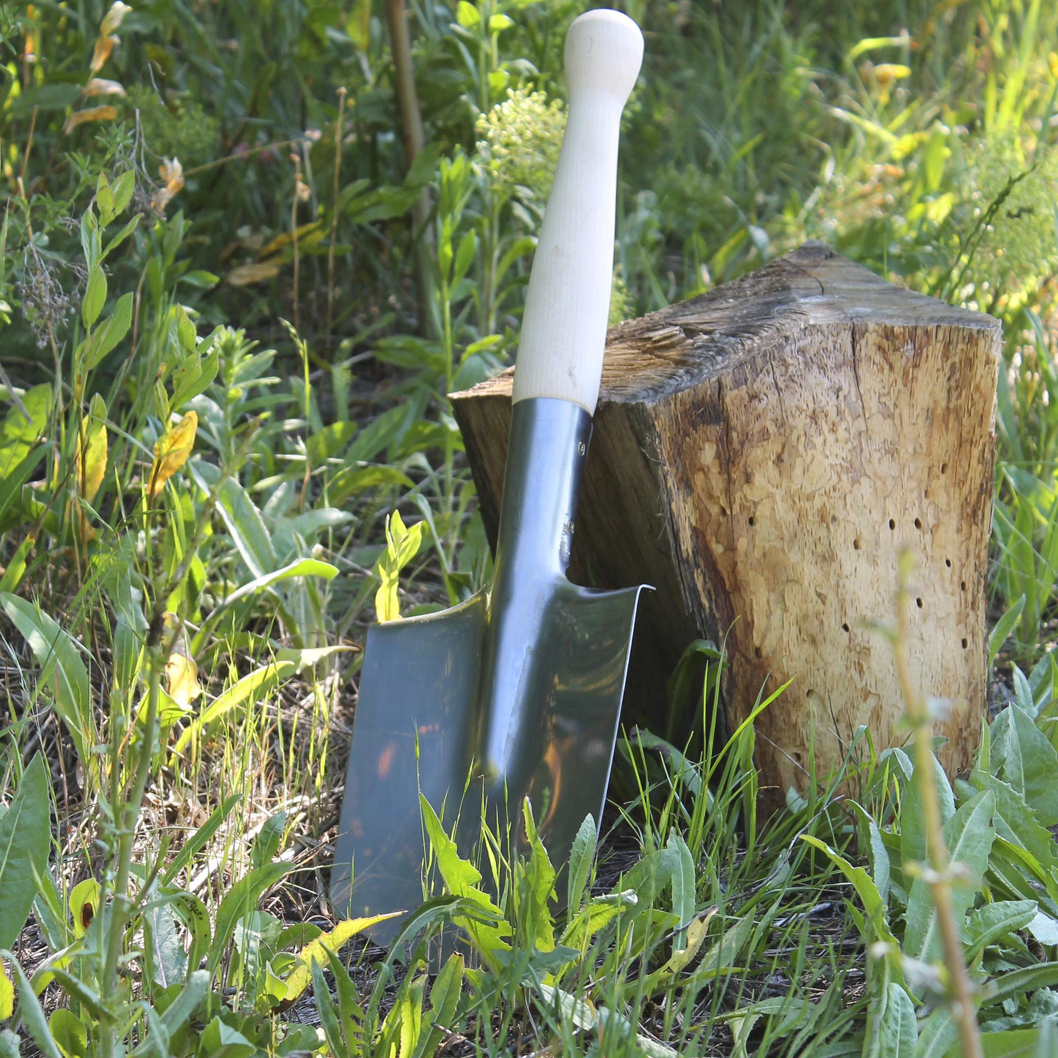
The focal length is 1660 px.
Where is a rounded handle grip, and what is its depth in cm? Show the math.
Location: (578, 219)
Edges: (553, 393), (607, 9)
Size in pixels = √((607 − 553)² + (393 − 9)²) = 388 px
Real size ≈ 20.5 cm
Distance from the camera = focal length × real size ÷ size in pixels = 1660 × 20.5 ÷ 388 = 87.7 cm
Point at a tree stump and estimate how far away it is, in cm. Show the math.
Location: (790, 500)
Edges: (697, 297), (947, 767)
Size in pixels = √((947 − 697)² + (767 − 297)²) = 532 px
Real size ≈ 28.0 cm
Distance from the camera = focal length × real size ÷ size in pixels = 1660 × 28.0 ÷ 532 = 87.4 cm
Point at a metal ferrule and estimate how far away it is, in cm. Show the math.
Location: (528, 568)
Edges: (490, 784), (556, 400)
Size in pixels = √((556 − 490)² + (784 − 400)²) = 390 px
Real size ≈ 20.0 cm
Distance from the camera = focal length × real size ÷ size in pixels = 1660 × 20.0 ÷ 390 = 85.1 cm
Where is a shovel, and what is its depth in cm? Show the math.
Location: (527, 626)
Edges: (381, 944), (635, 23)
Size in pixels = √((635 − 381)² + (944 − 23)²) = 955 px
Real size ≈ 48.9 cm
Distance from the camera = focal length × real size ÷ size in pixels = 1660 × 48.9 ÷ 955 = 85.0 cm
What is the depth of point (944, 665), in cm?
90.3
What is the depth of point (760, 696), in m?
0.849
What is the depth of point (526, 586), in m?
0.853
